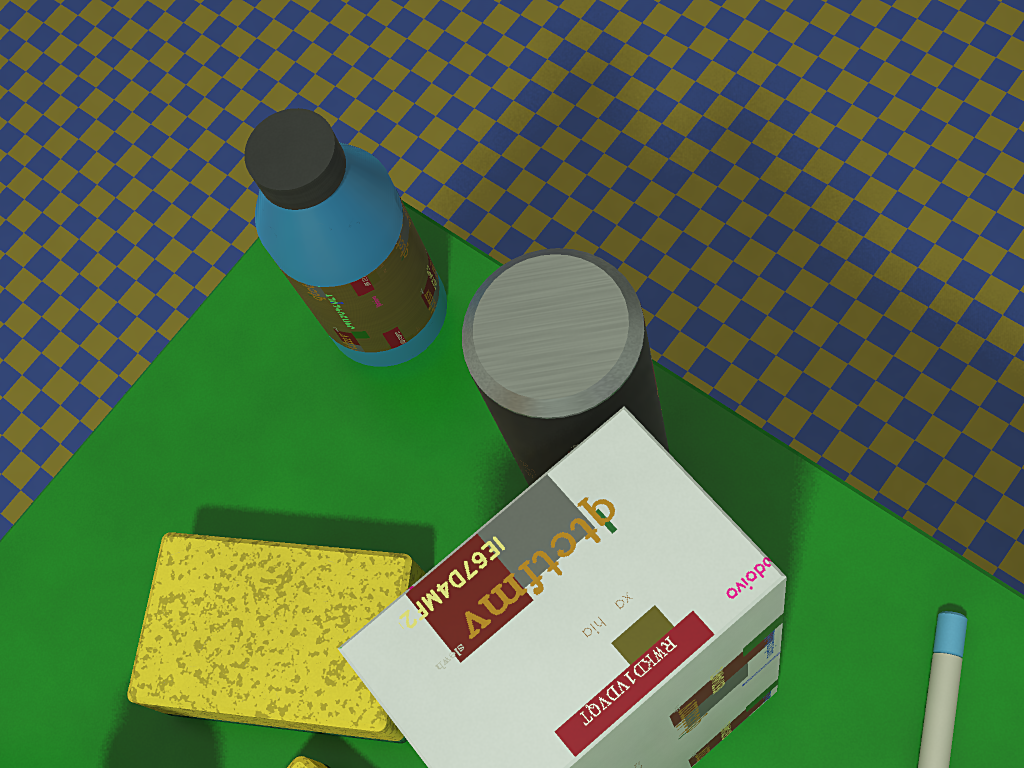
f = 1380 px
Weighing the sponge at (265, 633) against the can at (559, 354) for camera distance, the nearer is the can.
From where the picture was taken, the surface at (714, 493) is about fifty centimetres away.
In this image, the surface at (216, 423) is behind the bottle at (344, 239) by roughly nine centimetres.
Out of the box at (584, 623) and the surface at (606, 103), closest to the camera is the box at (584, 623).
